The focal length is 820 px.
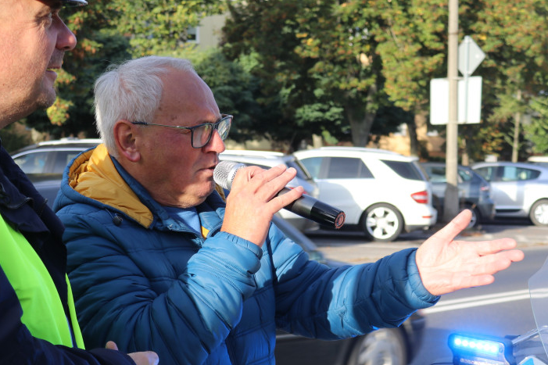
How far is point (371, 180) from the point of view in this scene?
16.9 m

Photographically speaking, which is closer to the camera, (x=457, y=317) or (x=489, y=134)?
(x=457, y=317)

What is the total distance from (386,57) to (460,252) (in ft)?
71.8

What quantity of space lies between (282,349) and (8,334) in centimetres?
414

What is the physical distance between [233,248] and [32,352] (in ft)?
1.99

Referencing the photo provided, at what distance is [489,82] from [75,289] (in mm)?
25741

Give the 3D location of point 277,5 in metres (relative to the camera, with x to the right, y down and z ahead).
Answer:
(0.09, -5.43, 25.21)

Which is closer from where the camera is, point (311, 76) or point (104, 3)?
point (104, 3)

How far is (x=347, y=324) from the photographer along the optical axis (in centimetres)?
246

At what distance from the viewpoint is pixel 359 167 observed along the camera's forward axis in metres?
17.1

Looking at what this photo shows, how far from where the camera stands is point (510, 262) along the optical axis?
2.06 metres

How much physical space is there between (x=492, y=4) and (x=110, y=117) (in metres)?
24.6

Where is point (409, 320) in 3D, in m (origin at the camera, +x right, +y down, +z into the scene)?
(1.01, 1.03, 6.13)

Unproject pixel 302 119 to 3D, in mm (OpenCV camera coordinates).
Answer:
(1097, -2411, 31281)

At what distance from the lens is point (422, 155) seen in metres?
41.6

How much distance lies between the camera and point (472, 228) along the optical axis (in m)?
18.9

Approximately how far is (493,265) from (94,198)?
3.53 ft

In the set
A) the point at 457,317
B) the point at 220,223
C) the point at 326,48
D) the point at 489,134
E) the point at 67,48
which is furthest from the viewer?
the point at 489,134

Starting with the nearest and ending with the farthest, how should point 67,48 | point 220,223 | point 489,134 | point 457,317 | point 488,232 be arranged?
point 67,48 < point 220,223 < point 457,317 < point 488,232 < point 489,134

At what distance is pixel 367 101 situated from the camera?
26.1 meters

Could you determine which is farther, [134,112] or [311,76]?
[311,76]

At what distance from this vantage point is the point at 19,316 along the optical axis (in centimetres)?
135

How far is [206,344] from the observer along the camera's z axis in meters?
1.85
